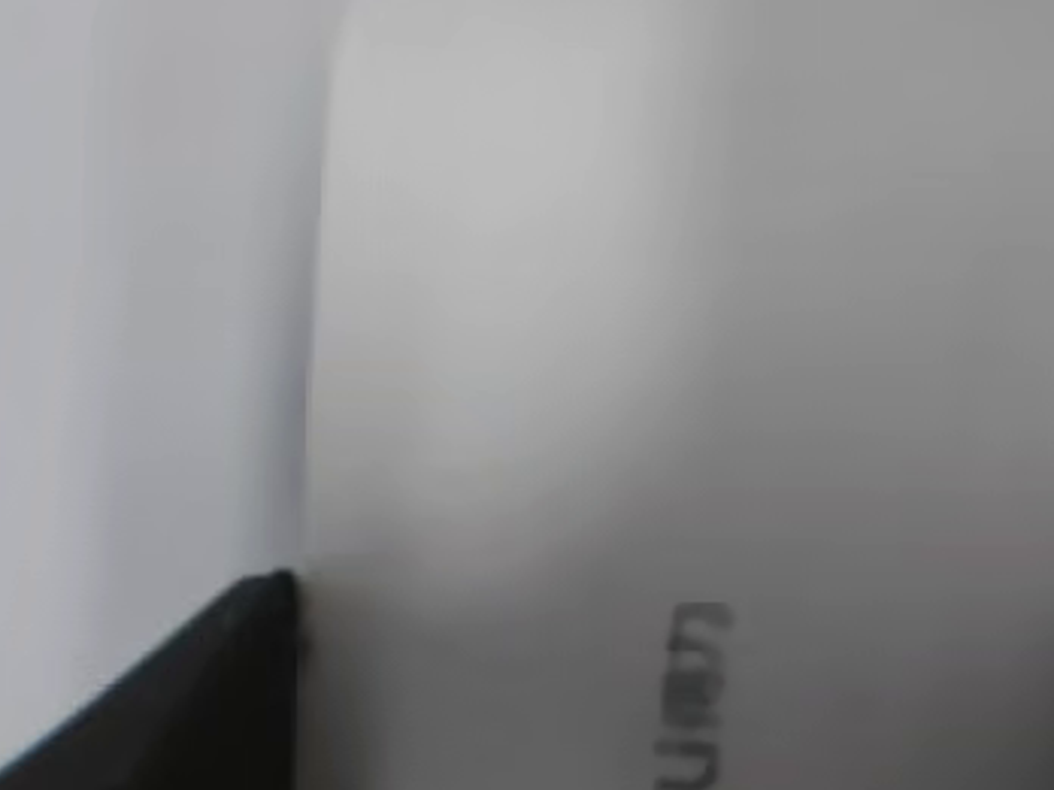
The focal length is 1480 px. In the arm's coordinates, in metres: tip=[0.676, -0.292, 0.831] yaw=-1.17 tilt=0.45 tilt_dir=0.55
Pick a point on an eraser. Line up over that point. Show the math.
Eraser: at (713, 379)
Where the gripper would land: (701, 664)
Error right in the picture ~ 0.002 m
Error up in the picture ~ 0.023 m
Picture right, in the arm's axes = (cos(yaw), sin(yaw)) = (cos(-1.17), sin(-1.17)) = (0.390, -0.921)
Picture up, in the arm's axes = (-sin(yaw), cos(yaw)) = (0.921, 0.390)
Move = error right * picture right + error up * picture up = 0.002 * (0.390, -0.921) + 0.023 * (0.921, 0.390) = (0.022, 0.007) m
Goal = tip + move = (0.676, -0.292) + (0.022, 0.007) = (0.698, -0.285) m
Distance to move = sqrt(0.022**2 + 0.007**2) = 0.023 m
Lined up before moving (within 0.02 m)? 0.023 >= 0.02, so no
